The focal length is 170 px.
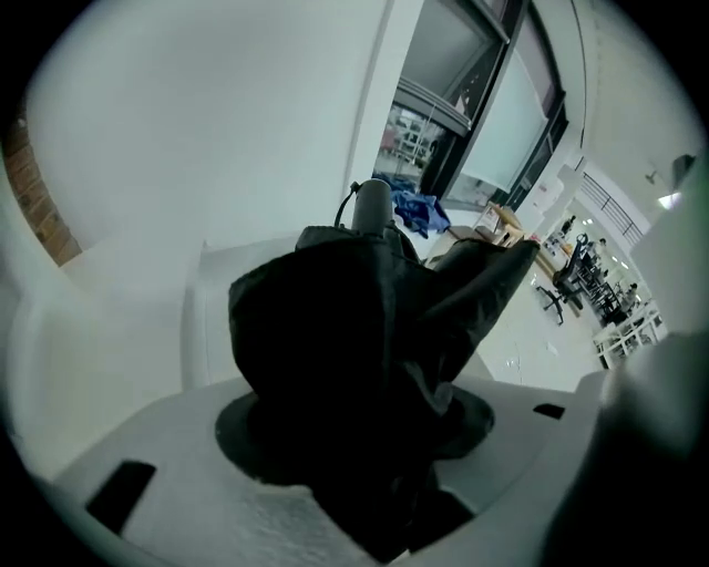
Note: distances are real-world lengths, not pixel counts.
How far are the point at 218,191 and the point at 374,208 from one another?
0.53 m

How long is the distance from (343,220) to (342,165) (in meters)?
0.23

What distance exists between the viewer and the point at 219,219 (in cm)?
44.0

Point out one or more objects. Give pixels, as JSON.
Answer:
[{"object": "umbrella", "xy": [355, 332]}]

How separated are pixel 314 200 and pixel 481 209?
2.53m

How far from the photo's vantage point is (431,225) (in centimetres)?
95.3

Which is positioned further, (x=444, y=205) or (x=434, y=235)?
(x=444, y=205)

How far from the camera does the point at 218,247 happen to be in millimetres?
507

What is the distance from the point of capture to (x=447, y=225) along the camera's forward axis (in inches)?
42.95

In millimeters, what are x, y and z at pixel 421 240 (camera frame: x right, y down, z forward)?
(472, -295, 1117)

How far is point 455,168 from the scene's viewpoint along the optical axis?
40.59 inches

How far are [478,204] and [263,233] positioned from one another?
2828 millimetres

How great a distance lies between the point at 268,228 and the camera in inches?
22.11

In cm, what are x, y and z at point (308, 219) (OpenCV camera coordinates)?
(-17.9, -24.5, 61.7)

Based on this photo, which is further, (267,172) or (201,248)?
(201,248)

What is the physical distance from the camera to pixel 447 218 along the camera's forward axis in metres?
1.10

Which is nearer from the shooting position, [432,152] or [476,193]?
[432,152]

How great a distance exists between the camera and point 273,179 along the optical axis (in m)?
0.44
